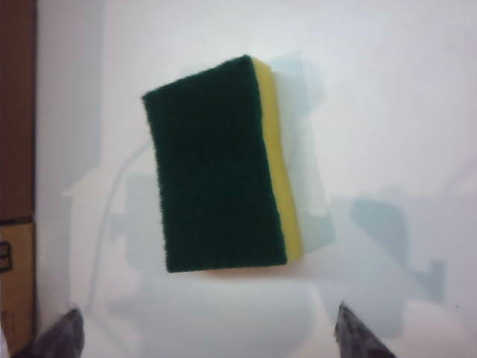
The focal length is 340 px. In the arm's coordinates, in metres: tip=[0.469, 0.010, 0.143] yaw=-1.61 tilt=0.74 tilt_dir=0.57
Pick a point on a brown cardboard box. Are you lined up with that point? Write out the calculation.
Brown cardboard box: pixel (17, 275)
Where the gripper would land, going straight down: (313, 254)
Error right in the image ≈ -0.233 m
Error up in the image ≈ -0.037 m
Image right, in the arm's axes = (cos(yaw), sin(yaw)) = (cos(-1.61), sin(-1.61)) = (-0.039, -0.999)
Image up, in the arm's axes = (-sin(yaw), cos(yaw)) = (0.999, -0.039)
Move = error right × image right + error up × image up = -0.233 × (-0.039, -0.999) + (-0.037) × (0.999, -0.039) = (-0.028, 0.234) m
Goal = tip + move = (0.469, 0.010) + (-0.028, 0.234) = (0.441, 0.244) m
Distance to move = √((-0.028)² + 0.234²) = 0.236 m
Lined up (within 0.02 m)? 0.236 ≥ 0.02, so no
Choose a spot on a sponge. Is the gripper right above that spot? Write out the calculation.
Sponge: pixel (229, 216)
Where the gripper would land, going straight down: (313, 254)
Error right in the image ≈ -0.037 m
Error up in the image ≈ 0.021 m
Image right, in the arm's axes = (cos(yaw), sin(yaw)) = (cos(-1.61), sin(-1.61)) = (-0.039, -0.999)
Image up, in the arm's axes = (-sin(yaw), cos(yaw)) = (0.999, -0.039)
Move = error right × image right + error up × image up = -0.037 × (-0.039, -0.999) + 0.021 × (0.999, -0.039) = (0.022, 0.036) m
Goal = tip + move = (0.469, 0.010) + (0.022, 0.036) = (0.491, 0.046) m
Distance to move = √(0.022² + 0.036²) = 0.042 m
Lined up (within 0.02 m)? 0.042 ≥ 0.02, so no
